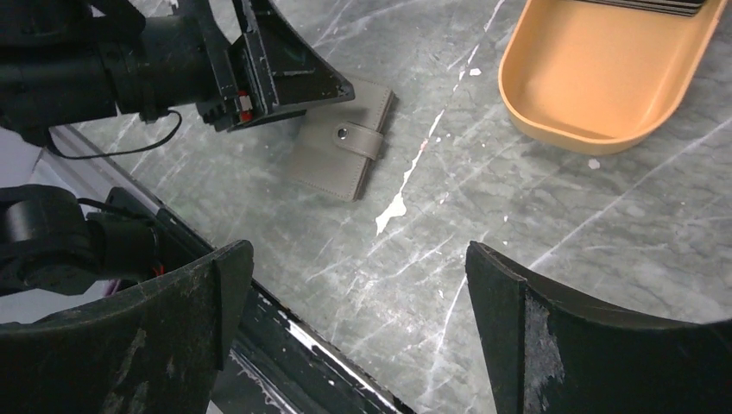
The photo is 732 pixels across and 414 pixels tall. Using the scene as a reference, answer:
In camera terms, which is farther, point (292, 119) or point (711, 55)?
point (292, 119)

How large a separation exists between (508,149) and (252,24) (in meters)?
0.196

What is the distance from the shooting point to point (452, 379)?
27.7 centimetres

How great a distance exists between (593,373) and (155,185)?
48.1 centimetres

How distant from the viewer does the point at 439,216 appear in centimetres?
29.5

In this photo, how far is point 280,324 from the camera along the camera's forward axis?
34.4 cm

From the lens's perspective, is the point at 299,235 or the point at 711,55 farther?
the point at 299,235

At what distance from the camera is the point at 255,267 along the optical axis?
0.365 m

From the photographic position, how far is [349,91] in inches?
11.48

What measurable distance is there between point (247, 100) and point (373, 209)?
133mm

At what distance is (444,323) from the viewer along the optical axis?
11.19 inches

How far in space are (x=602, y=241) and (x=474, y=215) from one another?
8.6cm

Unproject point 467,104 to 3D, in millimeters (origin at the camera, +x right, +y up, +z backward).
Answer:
(75, 80, -296)

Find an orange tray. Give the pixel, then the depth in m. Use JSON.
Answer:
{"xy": [552, 130], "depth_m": 0.228}

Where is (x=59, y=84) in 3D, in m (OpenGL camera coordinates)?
(-0.173, 0.067, -0.205)

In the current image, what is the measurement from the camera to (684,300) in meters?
0.226

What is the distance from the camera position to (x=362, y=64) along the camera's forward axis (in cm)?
34.0

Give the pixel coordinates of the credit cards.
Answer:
(643, 5)

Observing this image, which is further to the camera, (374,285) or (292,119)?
(292,119)
